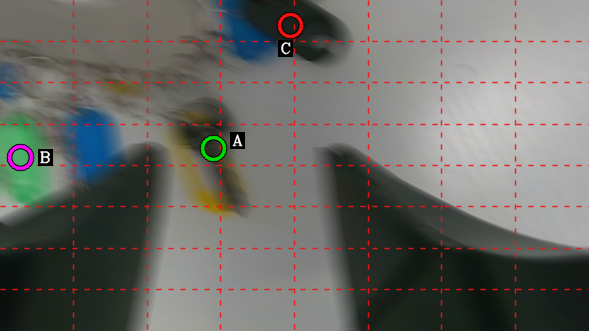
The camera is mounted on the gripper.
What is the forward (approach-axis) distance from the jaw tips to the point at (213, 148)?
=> about 30 millimetres
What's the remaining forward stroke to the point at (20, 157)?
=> about 43 millimetres
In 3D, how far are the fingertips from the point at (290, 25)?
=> about 65 millimetres
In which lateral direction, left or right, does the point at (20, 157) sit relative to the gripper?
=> left
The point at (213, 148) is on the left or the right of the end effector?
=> left
